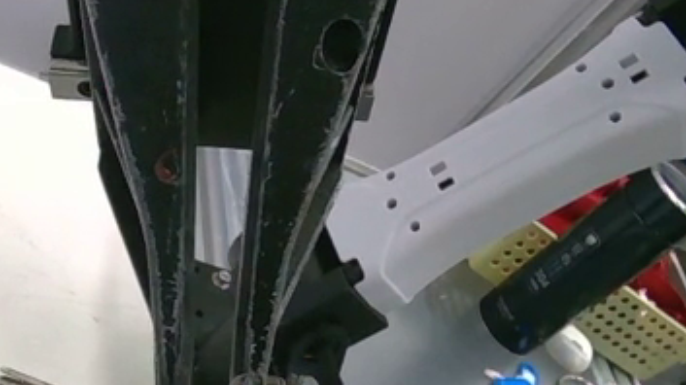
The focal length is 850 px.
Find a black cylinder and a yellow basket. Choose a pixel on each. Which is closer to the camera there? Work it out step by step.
Black cylinder: at (653, 210), depth ≈ 67.9 cm
Yellow basket: at (642, 341), depth ≈ 87.0 cm
Comparison: 67.9 < 87.0
Closer: black cylinder
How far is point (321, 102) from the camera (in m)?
0.15
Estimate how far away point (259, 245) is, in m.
0.16
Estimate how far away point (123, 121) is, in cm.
15.4
